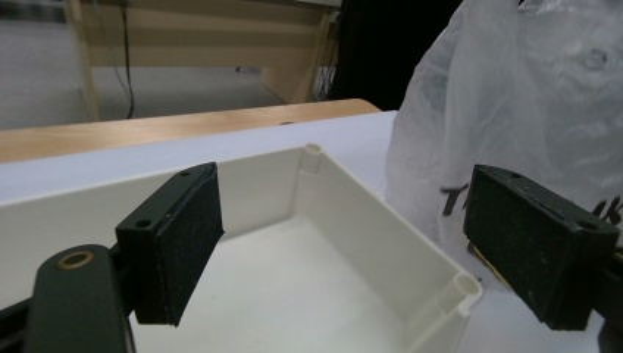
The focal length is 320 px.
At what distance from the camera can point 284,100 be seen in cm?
223.0

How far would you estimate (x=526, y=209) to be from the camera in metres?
0.076

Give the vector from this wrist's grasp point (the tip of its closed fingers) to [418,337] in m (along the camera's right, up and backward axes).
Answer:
(0.069, -0.113, -0.121)

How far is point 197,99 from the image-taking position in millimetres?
1978

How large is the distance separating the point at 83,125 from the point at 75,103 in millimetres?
1497

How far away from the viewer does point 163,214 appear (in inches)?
2.79

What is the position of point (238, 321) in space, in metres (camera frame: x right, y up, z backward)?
(-0.054, -0.110, -0.240)

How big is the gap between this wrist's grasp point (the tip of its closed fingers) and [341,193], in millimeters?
182

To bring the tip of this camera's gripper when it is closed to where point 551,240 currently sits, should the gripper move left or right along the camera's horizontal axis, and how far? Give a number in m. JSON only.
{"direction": "right", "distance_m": 0.042}

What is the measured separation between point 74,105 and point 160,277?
1.932m

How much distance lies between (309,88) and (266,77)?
51.2 centimetres

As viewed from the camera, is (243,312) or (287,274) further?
(287,274)

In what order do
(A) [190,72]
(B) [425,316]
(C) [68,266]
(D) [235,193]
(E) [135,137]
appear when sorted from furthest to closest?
(A) [190,72], (E) [135,137], (D) [235,193], (B) [425,316], (C) [68,266]

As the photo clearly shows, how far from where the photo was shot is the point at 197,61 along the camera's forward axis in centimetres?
147.4

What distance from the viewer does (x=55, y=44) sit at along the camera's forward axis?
6.805ft

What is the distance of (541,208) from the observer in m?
0.072

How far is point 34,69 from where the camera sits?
176.1 centimetres

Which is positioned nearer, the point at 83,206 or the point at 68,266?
the point at 68,266

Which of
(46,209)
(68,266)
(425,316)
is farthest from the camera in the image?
(425,316)

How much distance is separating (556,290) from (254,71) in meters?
2.665

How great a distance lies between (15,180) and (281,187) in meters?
0.251

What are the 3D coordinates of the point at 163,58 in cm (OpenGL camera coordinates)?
(-63.8, 51.3, -138.1)

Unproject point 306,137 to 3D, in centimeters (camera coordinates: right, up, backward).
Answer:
(-0.5, 5.8, -48.6)

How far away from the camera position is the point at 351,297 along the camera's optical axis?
0.901 ft

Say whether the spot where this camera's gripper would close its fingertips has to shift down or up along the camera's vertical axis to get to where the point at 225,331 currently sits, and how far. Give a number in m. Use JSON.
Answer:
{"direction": "down", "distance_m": 0.108}

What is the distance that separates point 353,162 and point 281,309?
0.255 m

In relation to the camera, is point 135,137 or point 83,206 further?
point 135,137
